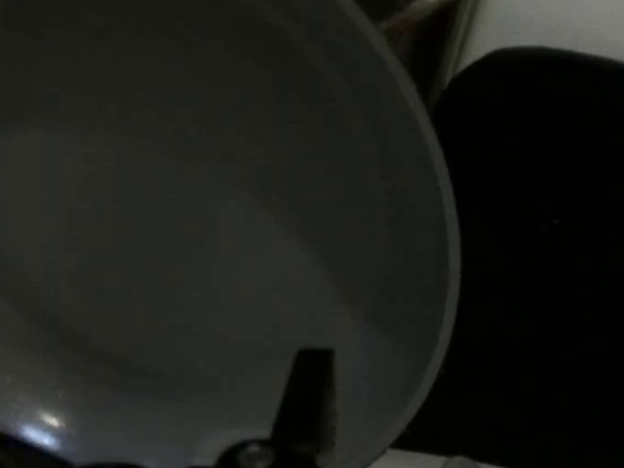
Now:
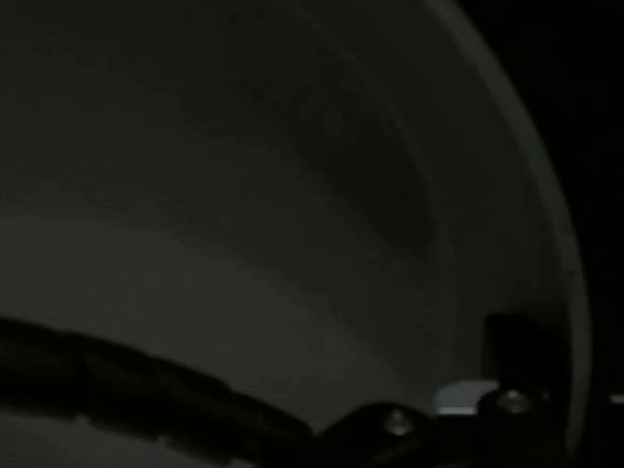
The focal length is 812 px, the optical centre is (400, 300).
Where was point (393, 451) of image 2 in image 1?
on the gripper
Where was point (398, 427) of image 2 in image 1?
on the gripper
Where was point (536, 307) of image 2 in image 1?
moved
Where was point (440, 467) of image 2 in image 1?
on the gripper
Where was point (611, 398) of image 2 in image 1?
on the gripper
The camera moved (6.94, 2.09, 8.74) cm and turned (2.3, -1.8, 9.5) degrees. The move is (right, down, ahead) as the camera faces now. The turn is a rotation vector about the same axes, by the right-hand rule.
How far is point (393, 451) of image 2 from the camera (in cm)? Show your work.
Same point in image 1: it moves with the camera, so can't triangulate
Estimated depth ≈ 11.3 cm
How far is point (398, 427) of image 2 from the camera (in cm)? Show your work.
Same point in image 1: it moves with the camera, so can't triangulate
Estimated depth ≈ 11.8 cm
